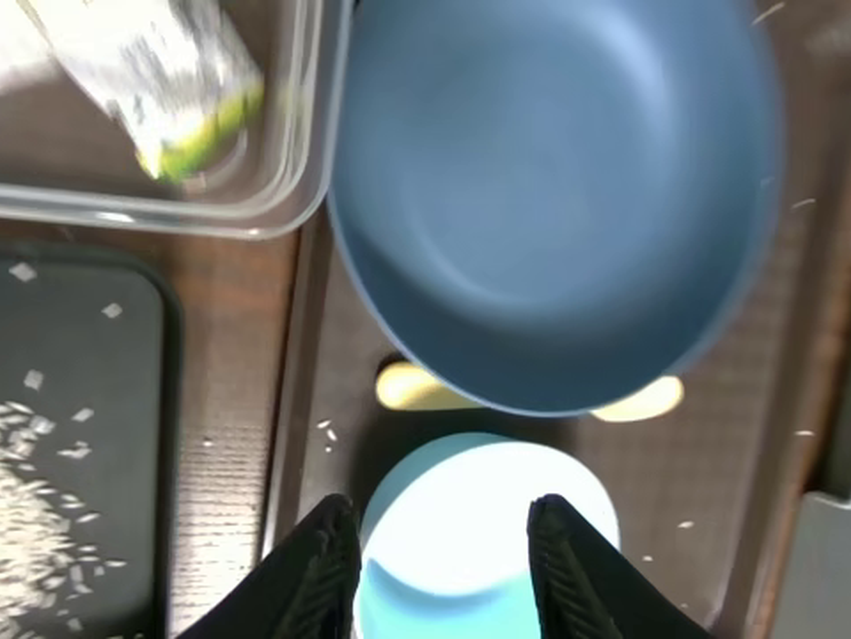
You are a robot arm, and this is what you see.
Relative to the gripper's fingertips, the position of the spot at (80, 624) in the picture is lower.
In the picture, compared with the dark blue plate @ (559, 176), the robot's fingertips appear lower.
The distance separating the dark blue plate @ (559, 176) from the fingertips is 21.5 cm.
